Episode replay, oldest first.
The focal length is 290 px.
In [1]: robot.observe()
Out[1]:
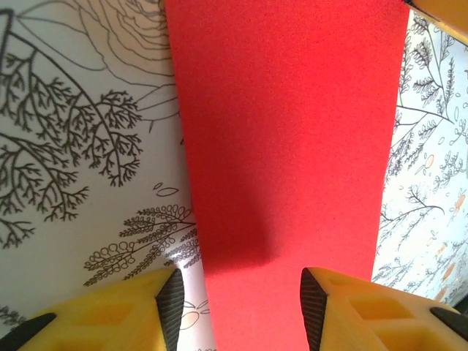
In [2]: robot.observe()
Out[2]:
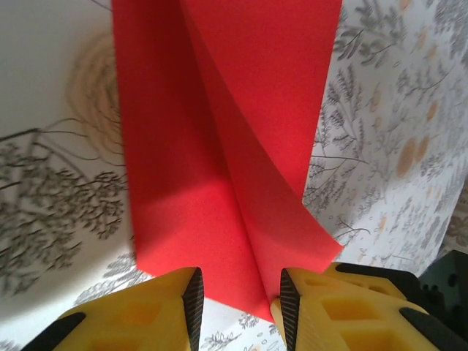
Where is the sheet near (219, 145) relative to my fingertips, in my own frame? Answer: left 9 mm, then up 34 mm, then forward 36 mm
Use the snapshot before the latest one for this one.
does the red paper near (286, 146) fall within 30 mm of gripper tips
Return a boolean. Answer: false
